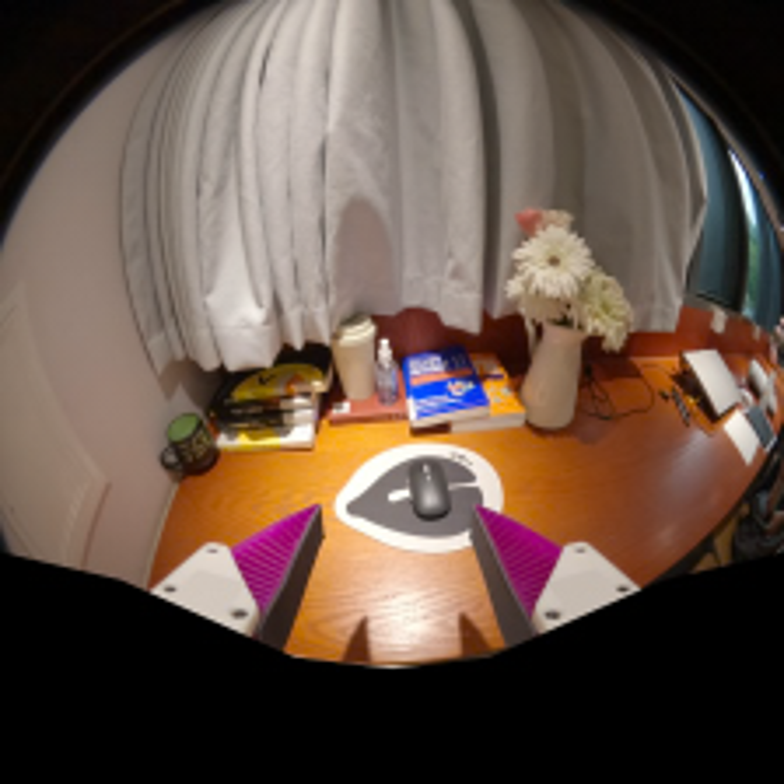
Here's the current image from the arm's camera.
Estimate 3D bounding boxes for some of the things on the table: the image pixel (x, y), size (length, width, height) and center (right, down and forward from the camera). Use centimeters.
- yellow book: [299, 435]; [21.7, 4.2, 2.9]; [-25.3, 9.5, 56.6] cm

